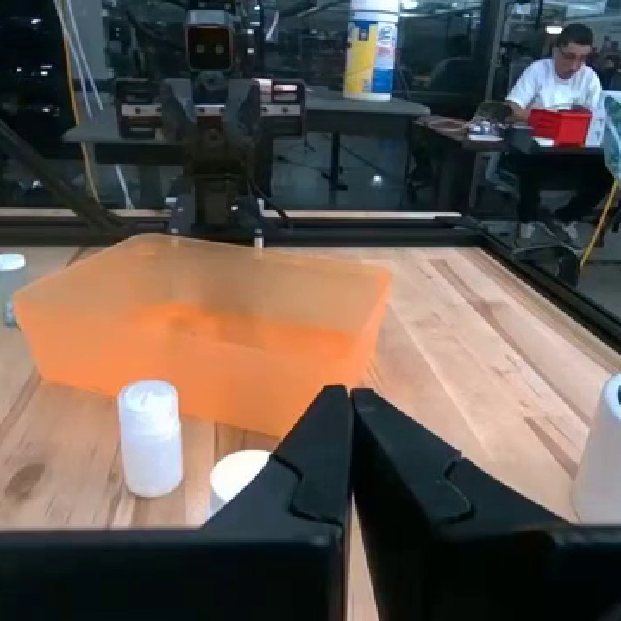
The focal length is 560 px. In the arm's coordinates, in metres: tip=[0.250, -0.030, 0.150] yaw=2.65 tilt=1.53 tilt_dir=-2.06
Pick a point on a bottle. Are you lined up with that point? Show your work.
Bottle: at (145, 399)
Where the gripper would land, going straight down: below the picture
Error right in the picture ≈ -0.092 m
Error up in the picture ≈ 0.163 m
Picture right, in the arm's axes = (cos(yaw), sin(yaw)) = (cos(2.65), sin(2.65)) = (-0.882, 0.472)
Picture up, in the arm's axes = (-sin(yaw), cos(yaw)) = (-0.472, -0.882)
Move = error right × picture right + error up × picture up = -0.092 × (-0.882, 0.472) + 0.163 × (-0.472, -0.882) = (0.004, -0.187) m
Goal = tip + move = (0.250, -0.030) + (0.004, -0.187) = (0.254, -0.217) m
Length of the move = √(0.004² + (-0.187)²) = 0.187 m
Lined up (within 0.02 m)? 0.187 ≥ 0.02, so no
